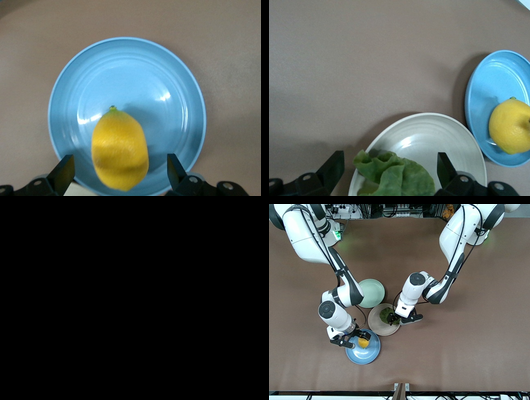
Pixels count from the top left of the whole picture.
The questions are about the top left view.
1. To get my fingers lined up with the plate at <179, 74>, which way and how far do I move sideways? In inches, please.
For the plate at <179, 74>: 2.7 inches right.
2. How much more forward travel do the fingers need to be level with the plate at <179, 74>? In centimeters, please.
3.3 centimeters more.
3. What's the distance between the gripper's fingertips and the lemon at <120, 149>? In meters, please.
Distance is 0.017 meters.
